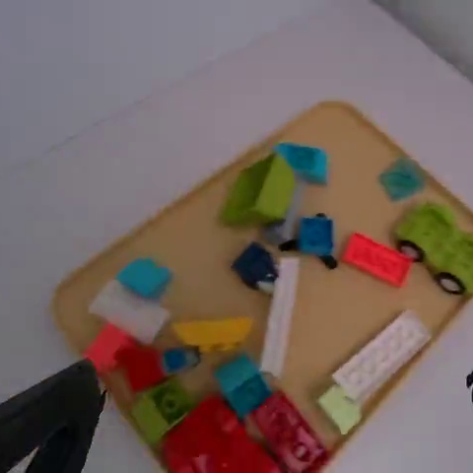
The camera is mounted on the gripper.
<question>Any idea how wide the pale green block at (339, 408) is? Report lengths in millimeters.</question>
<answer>23 millimeters</answer>
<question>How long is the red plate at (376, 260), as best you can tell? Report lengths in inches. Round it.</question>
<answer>3 inches</answer>
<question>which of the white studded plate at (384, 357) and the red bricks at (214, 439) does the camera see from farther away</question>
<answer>the white studded plate</answer>
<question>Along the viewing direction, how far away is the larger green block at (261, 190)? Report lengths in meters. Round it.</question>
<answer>0.36 meters</answer>
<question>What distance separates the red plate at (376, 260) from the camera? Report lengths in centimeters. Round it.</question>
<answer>38 centimeters</answer>
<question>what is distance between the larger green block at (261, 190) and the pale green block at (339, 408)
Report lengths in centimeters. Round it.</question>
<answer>20 centimeters</answer>
